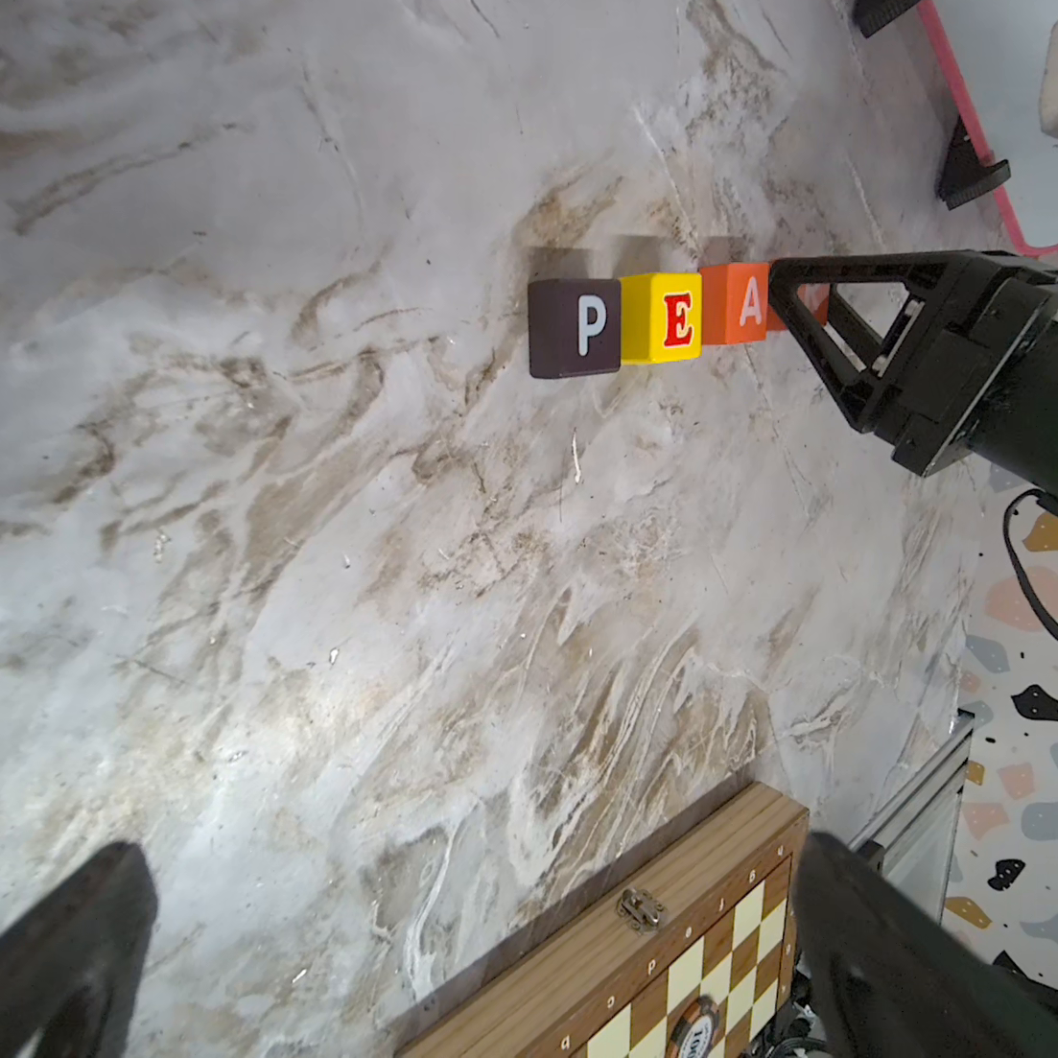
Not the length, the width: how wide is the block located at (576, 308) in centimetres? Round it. 3cm
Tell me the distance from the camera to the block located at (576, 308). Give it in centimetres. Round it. 21cm
